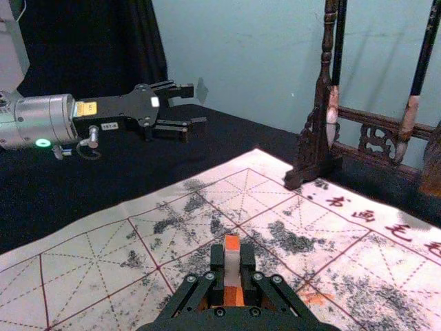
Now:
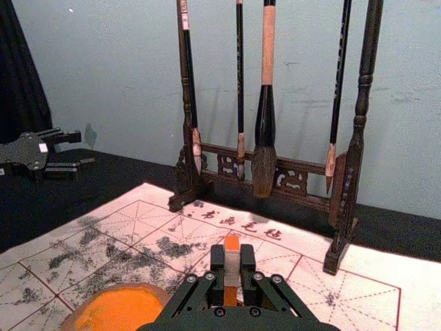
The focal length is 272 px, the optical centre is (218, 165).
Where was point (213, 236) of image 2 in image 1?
[343, 233]
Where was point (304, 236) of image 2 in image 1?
out of view
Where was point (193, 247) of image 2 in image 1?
[316, 244]
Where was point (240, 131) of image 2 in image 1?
[414, 93]
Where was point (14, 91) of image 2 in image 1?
[137, 43]
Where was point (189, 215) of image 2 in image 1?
[310, 198]
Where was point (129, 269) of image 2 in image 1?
hidden
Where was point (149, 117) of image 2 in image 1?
[267, 71]
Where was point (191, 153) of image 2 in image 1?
[324, 119]
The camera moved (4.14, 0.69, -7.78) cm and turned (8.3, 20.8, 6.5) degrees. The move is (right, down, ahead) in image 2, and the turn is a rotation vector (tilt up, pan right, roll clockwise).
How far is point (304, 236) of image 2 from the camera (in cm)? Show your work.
Match in image 1: out of view, so can't triangulate
Depth ≈ 36.5 cm
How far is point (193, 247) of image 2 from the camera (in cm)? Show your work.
Match in image 1: (316, 244)
Lens distortion: small
Without the rotation = (316, 244) rotated by (-8.3, -20.8, -6.5) degrees = (226, 276)
Parallax in x = 226 − 193 = 33 px
Pixels from centre = 226 − 218 = 8 px
Depth = (focal length × move right − pixels from centre × move ahead) / parallax = (272 × 4.14 − 8 × (-7.78)) / 33 = (1126.08 − (-62.24)) / 33 = 1188.32 / 33 = 36.0 cm
